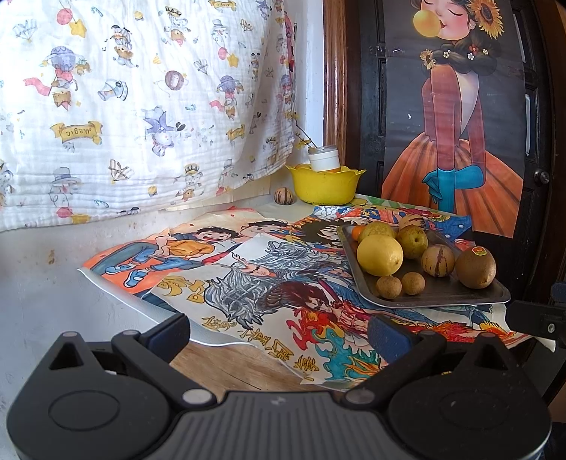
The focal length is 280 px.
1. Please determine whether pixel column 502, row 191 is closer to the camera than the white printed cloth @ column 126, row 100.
No.
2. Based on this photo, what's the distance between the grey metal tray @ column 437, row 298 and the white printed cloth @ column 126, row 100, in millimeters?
~465 millimeters
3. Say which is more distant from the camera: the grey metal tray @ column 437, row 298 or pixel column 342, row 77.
Pixel column 342, row 77 sits farther back.
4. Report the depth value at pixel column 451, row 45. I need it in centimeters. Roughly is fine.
Roughly 75 centimeters from the viewpoint.
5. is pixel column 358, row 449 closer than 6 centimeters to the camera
Yes.
